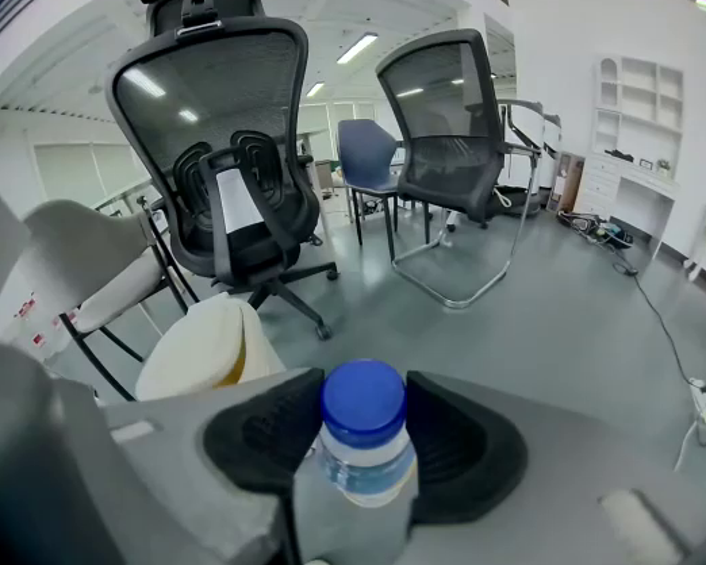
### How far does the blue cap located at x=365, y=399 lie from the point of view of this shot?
9.4 cm

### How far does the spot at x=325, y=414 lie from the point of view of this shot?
9.2 cm

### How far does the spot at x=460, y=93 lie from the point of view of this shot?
43.1 cm

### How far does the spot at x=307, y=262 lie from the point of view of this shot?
109.1 cm

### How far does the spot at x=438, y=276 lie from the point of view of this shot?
102.8 cm

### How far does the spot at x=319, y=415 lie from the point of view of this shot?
10.2 cm

